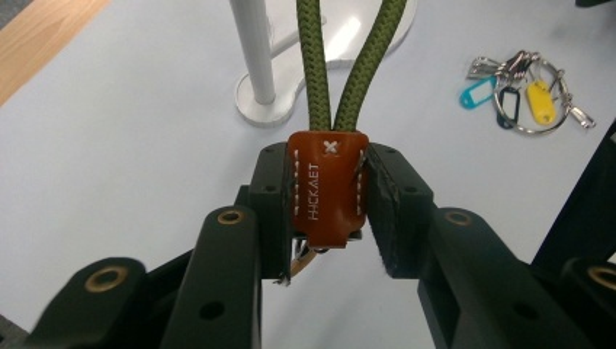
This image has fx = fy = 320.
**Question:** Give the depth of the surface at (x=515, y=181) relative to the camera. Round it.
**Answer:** Estimated at 0.32 m.

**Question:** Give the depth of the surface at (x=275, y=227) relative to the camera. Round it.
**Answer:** Estimated at 0.08 m.

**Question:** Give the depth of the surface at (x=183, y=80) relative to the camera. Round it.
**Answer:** Estimated at 0.32 m.

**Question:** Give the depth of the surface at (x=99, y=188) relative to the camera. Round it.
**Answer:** Estimated at 0.29 m.

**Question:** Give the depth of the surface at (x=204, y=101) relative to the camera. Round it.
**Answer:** Estimated at 0.32 m.

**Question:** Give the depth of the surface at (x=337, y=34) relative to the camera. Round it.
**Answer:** Estimated at 0.32 m.

